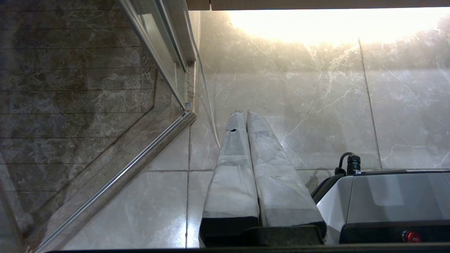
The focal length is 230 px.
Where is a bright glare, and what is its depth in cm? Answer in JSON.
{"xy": [383, 25], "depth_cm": 79.8}
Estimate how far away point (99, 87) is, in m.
0.72
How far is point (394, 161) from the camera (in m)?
0.68
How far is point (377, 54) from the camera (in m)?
0.77
